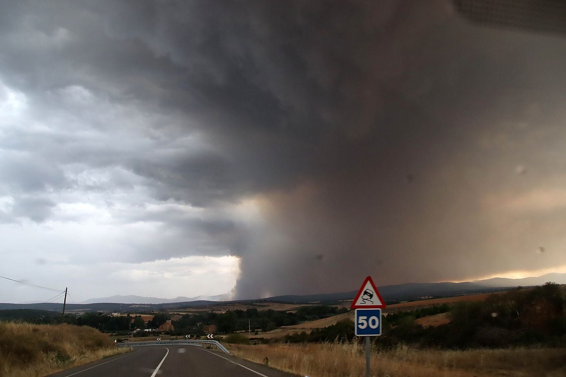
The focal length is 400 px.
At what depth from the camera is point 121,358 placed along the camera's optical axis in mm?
31375

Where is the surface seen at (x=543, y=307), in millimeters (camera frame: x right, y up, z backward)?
(17442, -7989, -26438)

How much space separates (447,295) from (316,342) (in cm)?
5008

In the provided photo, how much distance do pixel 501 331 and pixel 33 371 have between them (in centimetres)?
2801

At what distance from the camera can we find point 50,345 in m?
29.1

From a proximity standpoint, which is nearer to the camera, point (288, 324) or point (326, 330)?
point (326, 330)

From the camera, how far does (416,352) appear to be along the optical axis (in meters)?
21.2

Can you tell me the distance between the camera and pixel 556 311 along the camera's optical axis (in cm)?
2502

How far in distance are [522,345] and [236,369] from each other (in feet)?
54.4

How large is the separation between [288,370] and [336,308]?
42.1 meters

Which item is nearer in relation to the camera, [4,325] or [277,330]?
[4,325]

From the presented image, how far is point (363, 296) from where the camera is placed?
9984 mm

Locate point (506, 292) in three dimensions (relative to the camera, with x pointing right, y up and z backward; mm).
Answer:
(18859, -8781, -33406)

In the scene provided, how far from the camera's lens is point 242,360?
85.1ft

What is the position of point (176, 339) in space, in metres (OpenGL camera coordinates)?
(-21.55, -30.61, -79.94)

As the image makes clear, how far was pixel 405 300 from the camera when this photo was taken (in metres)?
66.9

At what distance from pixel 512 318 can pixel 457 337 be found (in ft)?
13.8

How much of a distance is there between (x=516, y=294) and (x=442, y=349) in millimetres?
7299

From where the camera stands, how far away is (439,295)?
78750 millimetres

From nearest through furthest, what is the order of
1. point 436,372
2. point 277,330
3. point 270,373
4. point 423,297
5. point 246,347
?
point 436,372
point 270,373
point 246,347
point 277,330
point 423,297

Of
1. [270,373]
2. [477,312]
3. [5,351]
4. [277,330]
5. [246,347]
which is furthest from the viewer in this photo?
[277,330]

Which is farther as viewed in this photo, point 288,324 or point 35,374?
point 288,324

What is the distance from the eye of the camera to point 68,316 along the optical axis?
76.6 m
